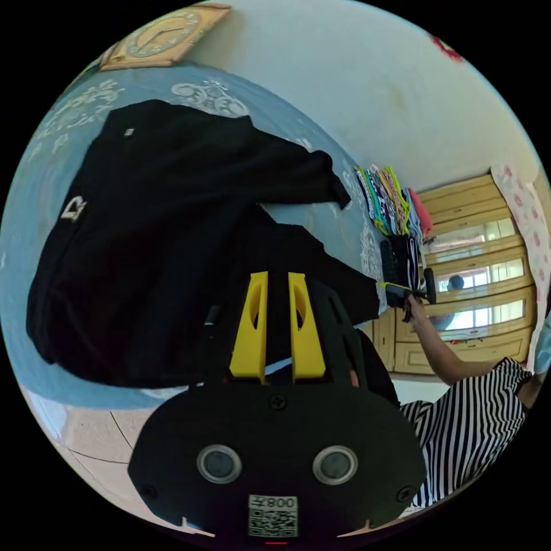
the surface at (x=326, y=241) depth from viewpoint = 45.9 cm
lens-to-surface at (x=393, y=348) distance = 151.5 cm
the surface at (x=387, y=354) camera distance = 156.4 cm
